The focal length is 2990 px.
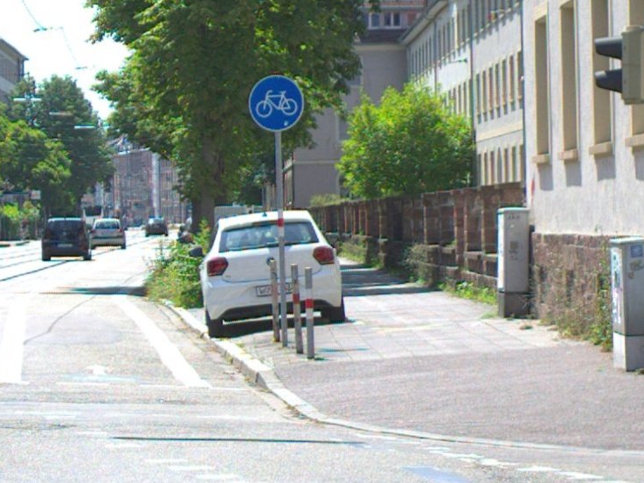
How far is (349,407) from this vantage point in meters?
24.3

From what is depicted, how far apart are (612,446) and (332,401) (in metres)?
5.24

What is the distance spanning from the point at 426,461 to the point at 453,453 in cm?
97

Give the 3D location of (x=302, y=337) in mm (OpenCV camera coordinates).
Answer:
(-213, 1079, 33805)

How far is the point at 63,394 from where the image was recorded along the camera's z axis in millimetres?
25287

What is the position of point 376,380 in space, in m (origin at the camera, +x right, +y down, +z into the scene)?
(0.49, 1.26, 27.29)

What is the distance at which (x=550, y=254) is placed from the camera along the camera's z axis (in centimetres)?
3556

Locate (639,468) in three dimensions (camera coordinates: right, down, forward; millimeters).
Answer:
(1963, 1396, 18629)

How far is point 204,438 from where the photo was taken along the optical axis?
20.8 metres

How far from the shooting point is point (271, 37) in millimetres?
53840

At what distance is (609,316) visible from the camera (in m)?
30.1

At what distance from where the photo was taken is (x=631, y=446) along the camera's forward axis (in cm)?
2025

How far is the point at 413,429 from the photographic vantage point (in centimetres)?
2212

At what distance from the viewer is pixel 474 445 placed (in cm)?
2040

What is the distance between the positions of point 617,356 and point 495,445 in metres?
6.87

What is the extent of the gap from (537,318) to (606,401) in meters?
12.2
